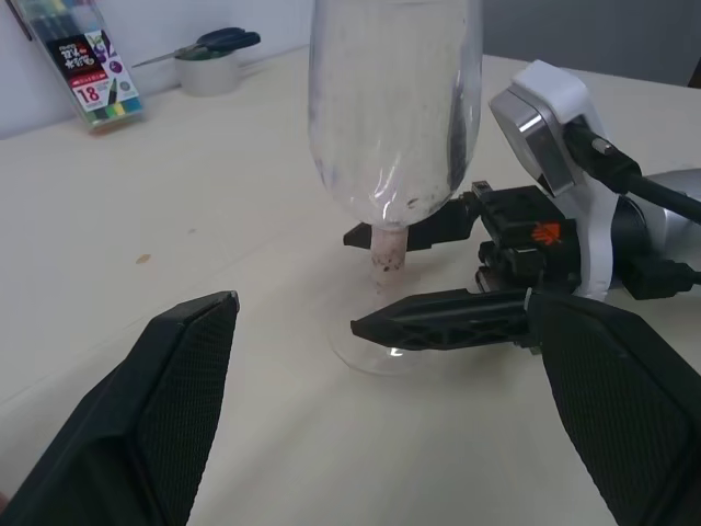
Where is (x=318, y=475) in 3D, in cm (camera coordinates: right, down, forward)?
(-1.5, 9.4, 19.2)

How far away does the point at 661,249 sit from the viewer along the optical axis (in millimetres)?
186

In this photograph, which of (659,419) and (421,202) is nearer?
(659,419)

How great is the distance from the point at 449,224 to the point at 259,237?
15.1 centimetres

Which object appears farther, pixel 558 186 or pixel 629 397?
pixel 558 186

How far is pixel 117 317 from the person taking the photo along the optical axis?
0.271 metres

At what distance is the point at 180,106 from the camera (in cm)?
56.0

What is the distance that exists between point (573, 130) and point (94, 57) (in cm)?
52.4

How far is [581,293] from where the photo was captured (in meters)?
0.183

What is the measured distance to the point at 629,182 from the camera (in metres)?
0.134

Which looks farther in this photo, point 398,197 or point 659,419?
point 398,197

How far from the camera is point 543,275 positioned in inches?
7.29

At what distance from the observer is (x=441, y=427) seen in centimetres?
20.6

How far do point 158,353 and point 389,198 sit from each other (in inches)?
4.39

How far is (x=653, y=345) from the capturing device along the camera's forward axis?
2.69 inches

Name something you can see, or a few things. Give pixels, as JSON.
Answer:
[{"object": "glass", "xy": [394, 99]}]

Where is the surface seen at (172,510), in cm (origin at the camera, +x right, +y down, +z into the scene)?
(-2.8, 3.8, 6.6)

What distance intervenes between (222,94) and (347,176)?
1.651 ft
